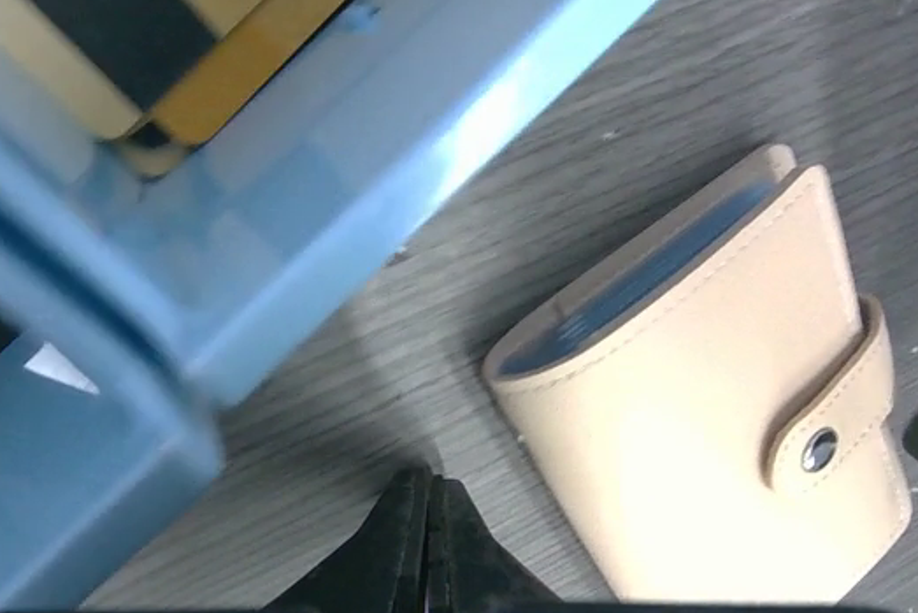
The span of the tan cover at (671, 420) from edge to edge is 7.6 centimeters.
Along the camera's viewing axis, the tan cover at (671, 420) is 14.1 centimeters out.
